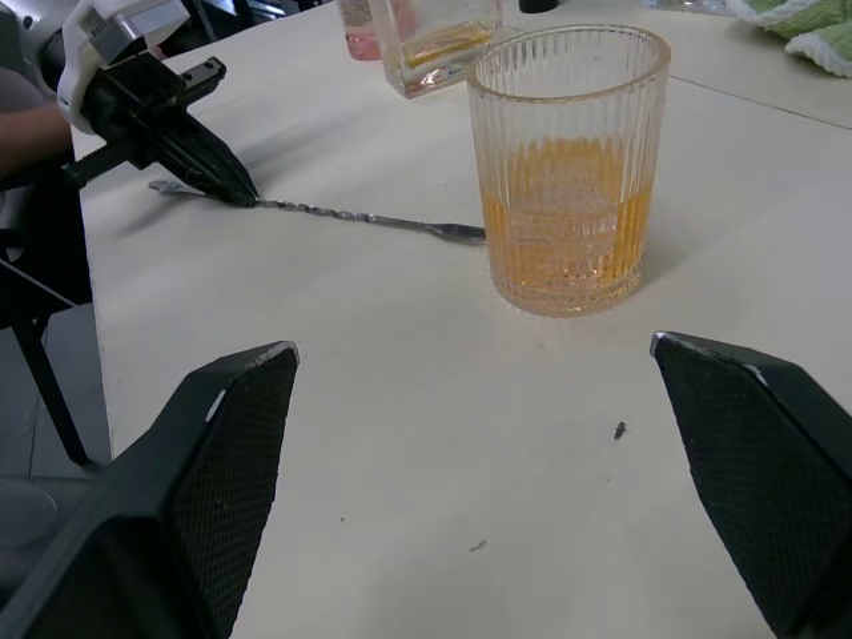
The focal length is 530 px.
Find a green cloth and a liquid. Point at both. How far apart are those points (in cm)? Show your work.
Green cloth: pixel (815, 25), depth ~ 32.8 cm
Liquid: pixel (566, 242), depth ~ 19.3 cm
Offset across the image ~ 25.3 cm
Depth offset = 32.8 - 19.3 = 13.5 cm
Distance = sqrt(offset across the image**2 + depth offset**2) = sqrt(25.3**2 + 13.5**2) = 28.7 cm
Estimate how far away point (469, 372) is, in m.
0.200
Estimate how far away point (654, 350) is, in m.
0.105
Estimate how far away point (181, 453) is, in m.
0.061
